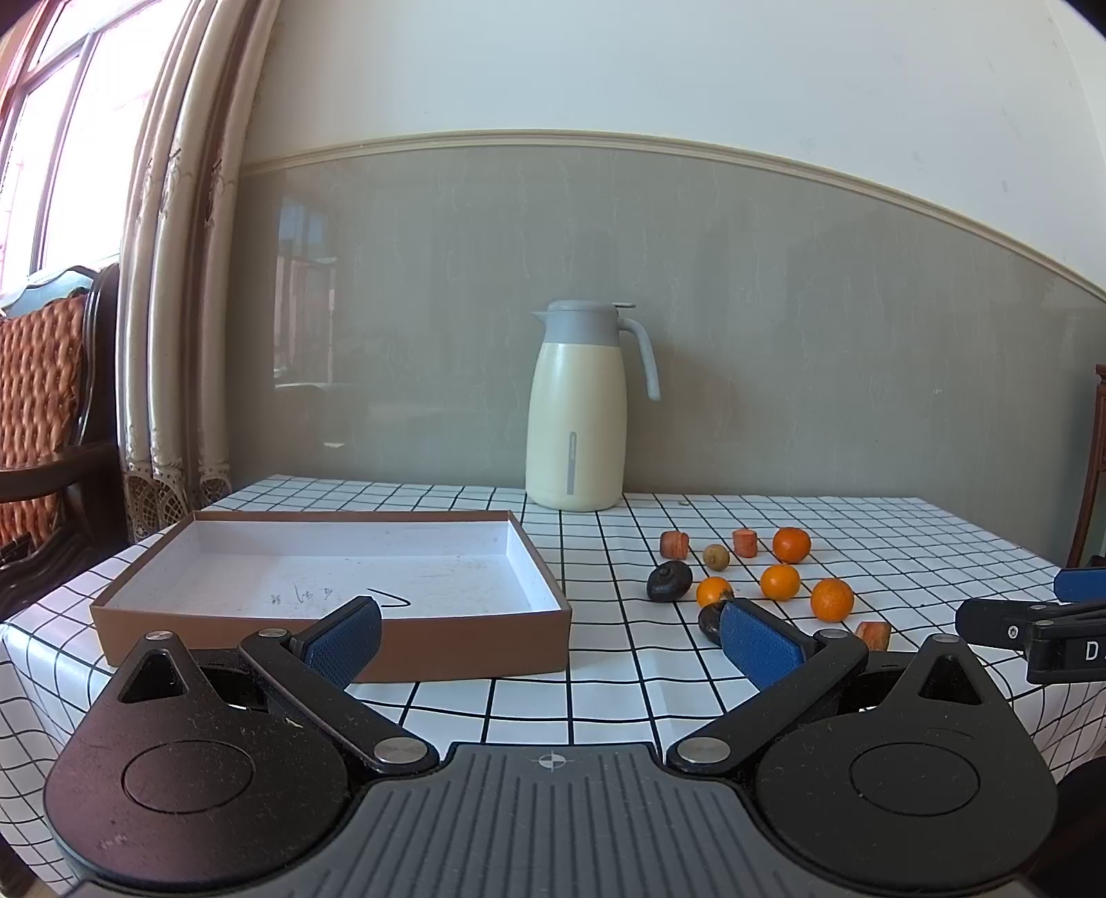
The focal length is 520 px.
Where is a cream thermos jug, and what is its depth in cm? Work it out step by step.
Position in the image: (578, 394)
Endpoints: (587, 511), (600, 302)
Apparent size = √((600 - 587)² + (511 - 302)²) = 209 px
Actual size ≈ 27.1 cm
Depth = focal length · actual size / apparent size = 520 · 27.1 / 209 = 67.4 cm
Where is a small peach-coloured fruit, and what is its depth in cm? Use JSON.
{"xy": [716, 556], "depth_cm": 49.3}
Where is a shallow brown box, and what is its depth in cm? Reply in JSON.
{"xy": [466, 628], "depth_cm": 30.1}
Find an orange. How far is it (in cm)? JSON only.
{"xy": [831, 599], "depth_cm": 37.7}
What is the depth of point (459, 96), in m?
0.69
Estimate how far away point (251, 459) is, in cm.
79.5
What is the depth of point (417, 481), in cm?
80.4
